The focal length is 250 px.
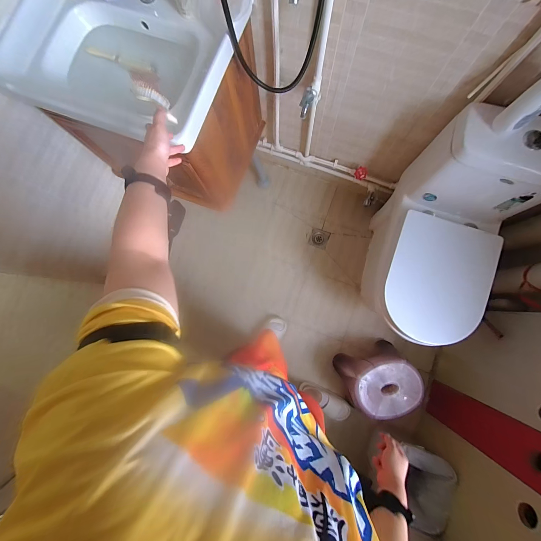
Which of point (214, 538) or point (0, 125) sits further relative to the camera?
point (0, 125)

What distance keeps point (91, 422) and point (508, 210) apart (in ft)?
3.613

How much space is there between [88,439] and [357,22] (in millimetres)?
924

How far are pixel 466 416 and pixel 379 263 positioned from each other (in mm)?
646

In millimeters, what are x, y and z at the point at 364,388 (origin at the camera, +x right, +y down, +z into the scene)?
(378, 472, 1004)

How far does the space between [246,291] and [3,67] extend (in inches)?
44.11

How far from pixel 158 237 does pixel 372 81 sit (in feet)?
2.653

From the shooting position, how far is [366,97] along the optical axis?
2.665 ft

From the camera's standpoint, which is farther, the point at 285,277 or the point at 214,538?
the point at 285,277

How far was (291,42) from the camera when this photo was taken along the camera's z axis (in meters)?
0.733

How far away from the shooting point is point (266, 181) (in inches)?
52.87

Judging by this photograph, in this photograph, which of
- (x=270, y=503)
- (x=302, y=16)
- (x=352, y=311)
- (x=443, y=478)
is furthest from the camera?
(x=352, y=311)

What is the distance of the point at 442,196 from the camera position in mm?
871

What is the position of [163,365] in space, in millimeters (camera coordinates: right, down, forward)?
(-91, 81, 213)

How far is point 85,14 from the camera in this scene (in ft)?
2.331

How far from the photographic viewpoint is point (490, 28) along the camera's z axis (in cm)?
54.1

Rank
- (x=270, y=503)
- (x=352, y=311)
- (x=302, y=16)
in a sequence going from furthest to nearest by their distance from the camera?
(x=352, y=311) → (x=302, y=16) → (x=270, y=503)

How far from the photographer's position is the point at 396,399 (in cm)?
98.8

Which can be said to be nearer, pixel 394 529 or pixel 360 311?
pixel 394 529

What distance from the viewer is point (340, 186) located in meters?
1.327

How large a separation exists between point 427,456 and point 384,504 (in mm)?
663

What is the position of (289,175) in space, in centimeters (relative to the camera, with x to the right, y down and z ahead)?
(10.8, -52.8, 139.4)

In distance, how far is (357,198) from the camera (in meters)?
1.312
